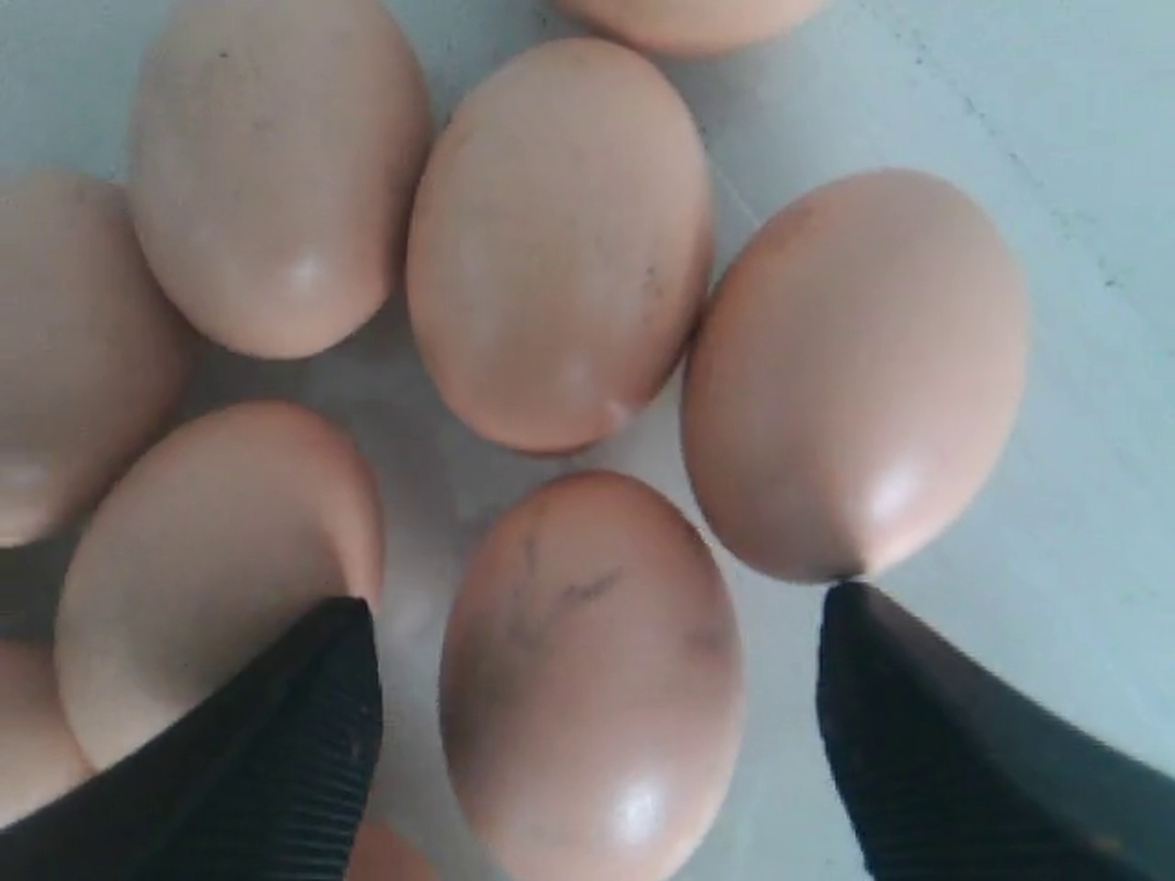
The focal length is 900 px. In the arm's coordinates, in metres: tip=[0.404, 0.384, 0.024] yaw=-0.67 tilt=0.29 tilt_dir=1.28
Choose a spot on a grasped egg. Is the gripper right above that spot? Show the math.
Grasped egg: at (593, 659)
Going straight down, the gripper lands at: (596, 656)
Error right in the image ~ 0.000 m
Error up in the image ~ 0.004 m
Image right, in the arm's axes = (cos(yaw), sin(yaw)) = (cos(-0.67), sin(-0.67)) = (0.784, -0.621)
Image up, in the arm's axes = (-sin(yaw), cos(yaw)) = (0.621, 0.784)
Move = error right * image right + error up * image up = 0.000 * (0.784, -0.621) + 0.004 * (0.621, 0.784) = (0.002, 0.003) m
Goal = tip + move = (0.404, 0.384) + (0.002, 0.003) = (0.406, 0.387) m
Distance to move = sqrt(0.002**2 + 0.003**2) = 0.004 m
Lined up (within 0.02 m)? 0.004 < 0.02, so yes
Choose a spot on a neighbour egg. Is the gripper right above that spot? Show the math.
Neighbour egg: at (96, 347)
Going straight down, the gripper lands at: (596, 656)
Error right in the image ~ -0.069 m
Error up in the image ~ 0.039 m
Image right, in the arm's axes = (cos(yaw), sin(yaw)) = (cos(-0.67), sin(-0.67)) = (0.784, -0.621)
Image up, in the arm's axes = (-sin(yaw), cos(yaw)) = (0.621, 0.784)
Move = error right * image right + error up * image up = -0.069 * (0.784, -0.621) + 0.039 * (0.621, 0.784) = (-0.030, 0.073) m
Goal = tip + move = (0.404, 0.384) + (-0.030, 0.073) = (0.374, 0.457) m
Distance to move = sqrt((-0.030)**2 + 0.073**2) = 0.079 m
Lined up (within 0.02 m)? 0.079 >= 0.02, so no
